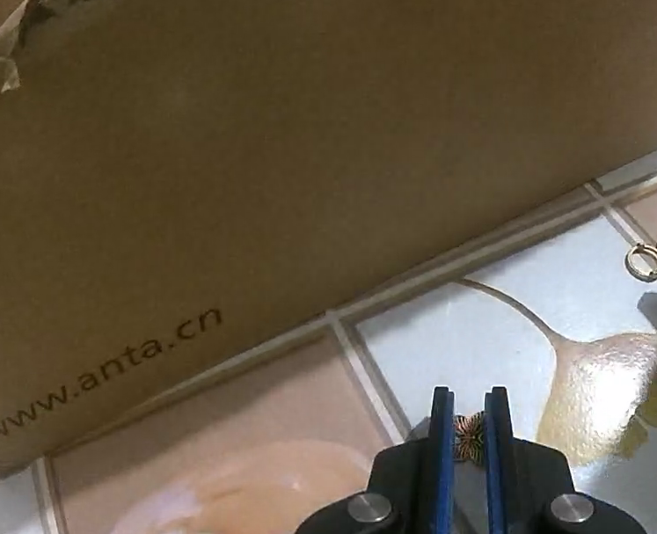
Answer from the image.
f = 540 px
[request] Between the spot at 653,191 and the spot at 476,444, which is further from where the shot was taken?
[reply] the spot at 653,191
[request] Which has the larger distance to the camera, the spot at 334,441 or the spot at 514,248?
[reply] the spot at 514,248
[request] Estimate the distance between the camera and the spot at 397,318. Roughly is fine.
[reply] ~6 inches
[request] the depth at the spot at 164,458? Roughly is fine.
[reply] ~5 inches
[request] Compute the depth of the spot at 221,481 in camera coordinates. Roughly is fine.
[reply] ~5 inches
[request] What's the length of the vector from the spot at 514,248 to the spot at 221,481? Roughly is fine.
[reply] ~4 inches
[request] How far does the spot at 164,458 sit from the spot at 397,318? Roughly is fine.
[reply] ~3 inches
